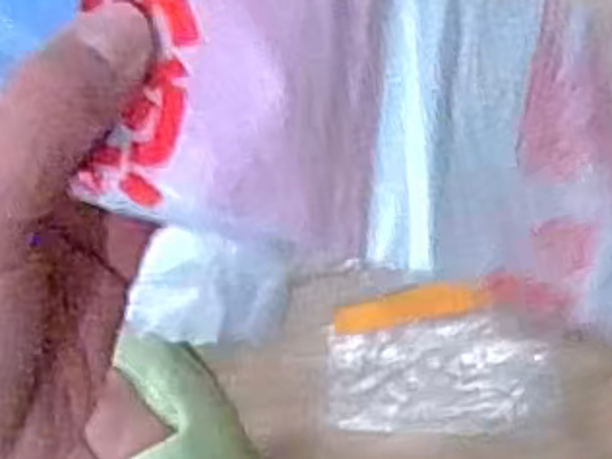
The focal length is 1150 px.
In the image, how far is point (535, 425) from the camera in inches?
18.82

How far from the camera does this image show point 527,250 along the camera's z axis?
31.4cm

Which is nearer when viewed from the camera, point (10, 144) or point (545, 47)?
point (10, 144)

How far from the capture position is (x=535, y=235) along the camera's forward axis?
0.32 metres

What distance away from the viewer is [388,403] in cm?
49.0

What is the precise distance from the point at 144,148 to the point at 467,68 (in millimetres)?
94

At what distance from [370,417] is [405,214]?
21.6 cm

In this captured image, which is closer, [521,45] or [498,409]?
[521,45]

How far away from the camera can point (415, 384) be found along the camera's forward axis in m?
0.48

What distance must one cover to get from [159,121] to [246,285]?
0.21 meters

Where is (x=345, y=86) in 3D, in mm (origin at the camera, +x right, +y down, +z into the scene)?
(10, -36, 283)

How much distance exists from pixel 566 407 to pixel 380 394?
0.08m

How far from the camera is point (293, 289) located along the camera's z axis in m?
0.48

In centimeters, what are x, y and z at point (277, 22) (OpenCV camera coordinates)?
(-0.7, -4.9, 27.1)

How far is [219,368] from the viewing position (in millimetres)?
489

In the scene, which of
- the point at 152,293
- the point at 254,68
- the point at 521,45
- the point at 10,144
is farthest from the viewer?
the point at 152,293

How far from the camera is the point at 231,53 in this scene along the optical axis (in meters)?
0.27

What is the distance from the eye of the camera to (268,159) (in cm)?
27.3

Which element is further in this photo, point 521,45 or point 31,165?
point 521,45

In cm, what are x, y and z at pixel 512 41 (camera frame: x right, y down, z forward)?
(5.7, -5.1, 31.0)

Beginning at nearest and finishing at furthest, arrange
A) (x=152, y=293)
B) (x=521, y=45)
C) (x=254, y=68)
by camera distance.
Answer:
(x=254, y=68) → (x=521, y=45) → (x=152, y=293)

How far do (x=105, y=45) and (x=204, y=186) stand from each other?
0.04 m
